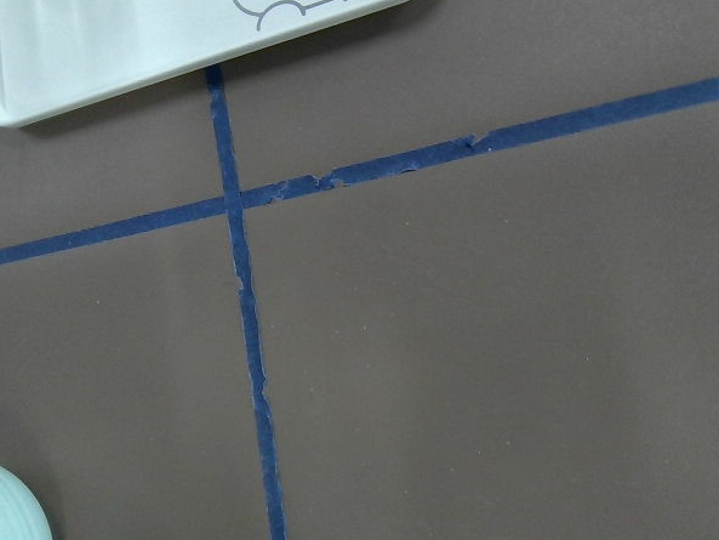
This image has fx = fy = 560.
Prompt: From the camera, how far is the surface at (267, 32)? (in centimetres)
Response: 29.8 cm

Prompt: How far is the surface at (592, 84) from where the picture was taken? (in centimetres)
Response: 25.3 cm

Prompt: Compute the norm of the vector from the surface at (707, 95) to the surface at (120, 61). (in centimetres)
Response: 30.7 cm

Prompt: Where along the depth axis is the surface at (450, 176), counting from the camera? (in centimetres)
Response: 27.2 cm

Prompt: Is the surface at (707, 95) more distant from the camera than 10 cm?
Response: yes

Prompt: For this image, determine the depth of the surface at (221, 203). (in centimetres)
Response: 30.9 cm

